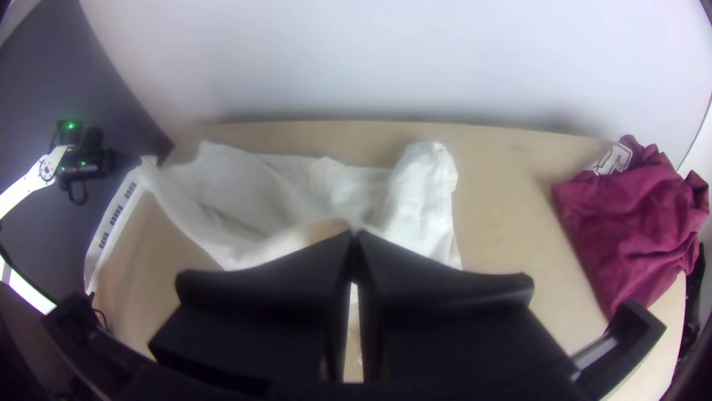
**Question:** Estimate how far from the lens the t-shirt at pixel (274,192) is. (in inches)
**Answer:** 14.4

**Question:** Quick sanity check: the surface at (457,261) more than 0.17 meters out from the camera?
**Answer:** yep

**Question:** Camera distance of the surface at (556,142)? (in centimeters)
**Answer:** 29.0

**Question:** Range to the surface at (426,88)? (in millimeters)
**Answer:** 472

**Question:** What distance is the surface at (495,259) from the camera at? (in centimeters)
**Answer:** 23.3

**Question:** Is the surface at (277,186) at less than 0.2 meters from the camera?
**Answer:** nope

